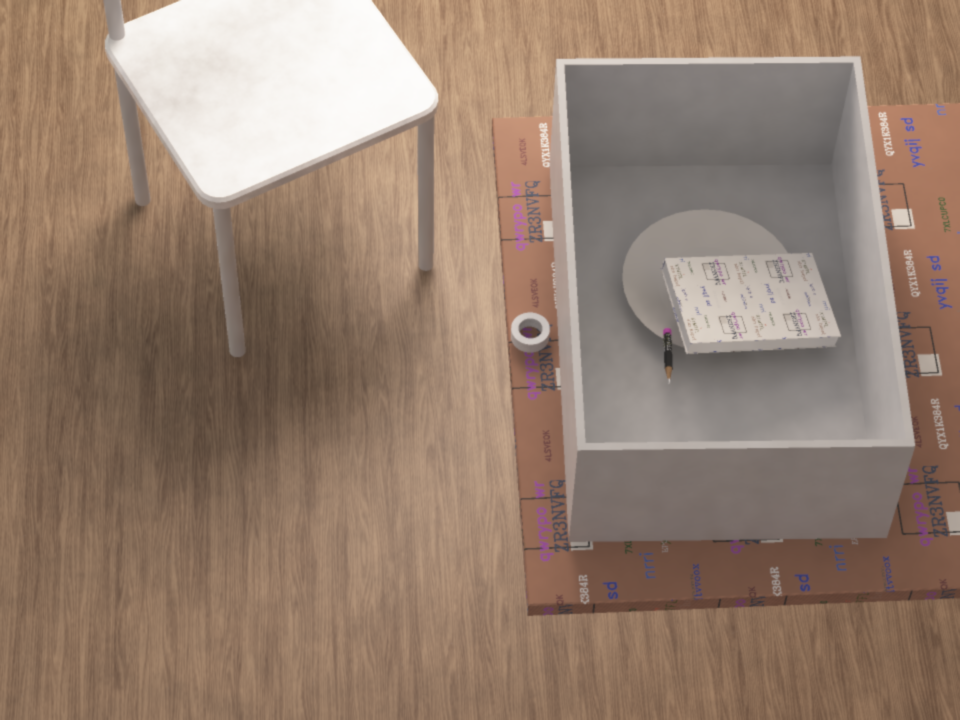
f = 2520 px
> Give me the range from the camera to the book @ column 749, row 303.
About 10.7 feet from the camera.
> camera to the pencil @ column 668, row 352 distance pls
Approximately 10.7 feet.
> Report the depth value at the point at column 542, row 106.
Around 15.6 feet.
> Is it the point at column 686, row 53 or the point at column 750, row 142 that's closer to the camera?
The point at column 750, row 142, it seems.
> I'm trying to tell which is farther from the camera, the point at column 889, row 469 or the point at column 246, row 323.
I'd go with the point at column 246, row 323.
